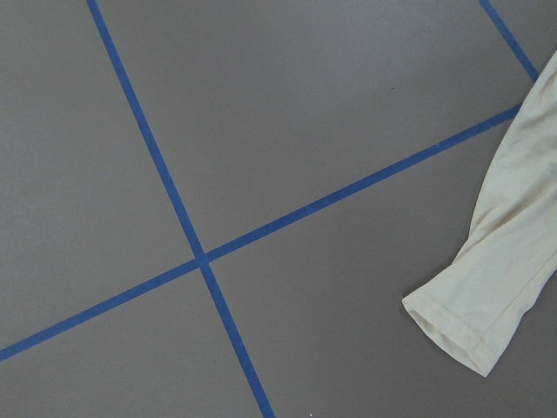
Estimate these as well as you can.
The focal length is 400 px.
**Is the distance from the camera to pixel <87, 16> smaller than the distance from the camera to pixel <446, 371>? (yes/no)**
no

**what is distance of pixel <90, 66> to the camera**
45 cm

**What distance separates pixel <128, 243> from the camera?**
40 cm

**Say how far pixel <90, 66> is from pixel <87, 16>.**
7 cm

